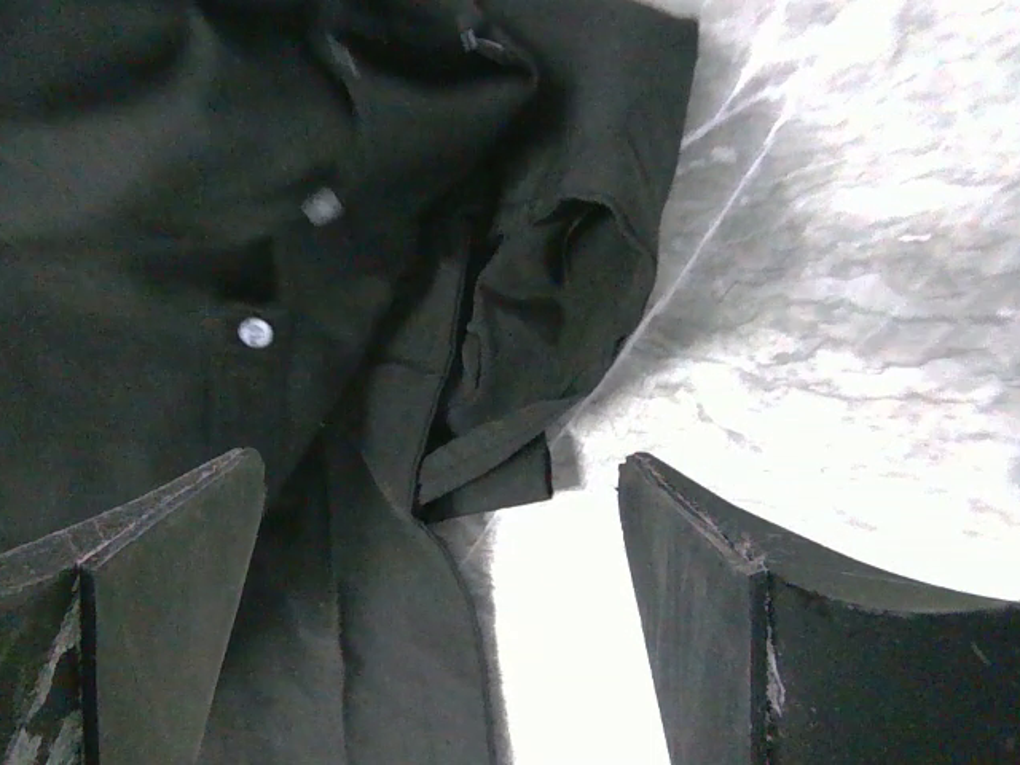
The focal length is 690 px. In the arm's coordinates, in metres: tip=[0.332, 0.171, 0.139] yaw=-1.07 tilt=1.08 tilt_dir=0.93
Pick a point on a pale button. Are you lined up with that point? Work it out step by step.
Pale button: at (254, 330)
Going straight down, the gripper lands at: (669, 448)
Error right in the picture ≈ -0.132 m
Error up in the picture ≈ 0.045 m
Picture right, in the arm's axes = (cos(yaw), sin(yaw)) = (cos(-1.07), sin(-1.07)) = (0.480, -0.877)
Picture up, in the arm's axes = (-sin(yaw), cos(yaw)) = (0.877, 0.480)
Move = error right × picture right + error up × picture up = -0.132 × (0.480, -0.877) + 0.045 × (0.877, 0.480) = (-0.024, 0.137) m
New position = tip + move = (0.332, 0.171) + (-0.024, 0.137) = (0.308, 0.308) m
Distance to move = √((-0.024)² + 0.137²) = 0.139 m
Lined up (within 0.02 m)? 0.139 ≥ 0.02, so no
